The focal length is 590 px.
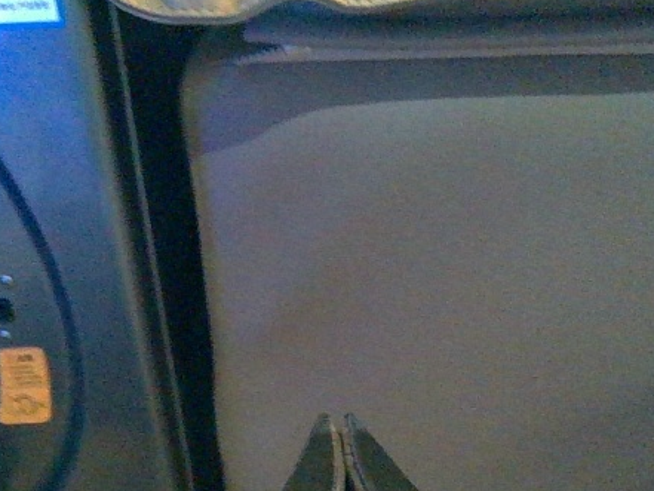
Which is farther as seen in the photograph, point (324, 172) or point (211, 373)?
point (211, 373)

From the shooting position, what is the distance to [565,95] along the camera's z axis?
0.26 m

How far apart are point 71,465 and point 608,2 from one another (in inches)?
14.25

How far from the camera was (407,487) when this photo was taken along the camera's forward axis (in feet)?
0.25

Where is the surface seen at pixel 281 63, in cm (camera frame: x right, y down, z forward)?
(-2.0, -7.6, 25.3)

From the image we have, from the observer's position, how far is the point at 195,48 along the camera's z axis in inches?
10.16

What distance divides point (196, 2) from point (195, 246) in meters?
0.12

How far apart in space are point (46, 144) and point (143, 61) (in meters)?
0.06

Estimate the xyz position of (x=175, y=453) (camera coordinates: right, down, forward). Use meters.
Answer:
(-0.091, 0.124, 0.339)

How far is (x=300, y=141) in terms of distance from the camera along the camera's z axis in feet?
0.87

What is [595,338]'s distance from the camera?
308mm

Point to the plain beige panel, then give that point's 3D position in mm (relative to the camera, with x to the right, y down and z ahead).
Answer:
[466,303], at (68, 29, 298)

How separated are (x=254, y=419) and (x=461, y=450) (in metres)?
0.12

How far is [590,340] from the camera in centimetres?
30.8

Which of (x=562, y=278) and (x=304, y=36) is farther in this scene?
(x=562, y=278)

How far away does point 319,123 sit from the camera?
0.859 feet

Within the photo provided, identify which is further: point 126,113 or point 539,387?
point 539,387

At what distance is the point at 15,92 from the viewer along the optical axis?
0.816 feet
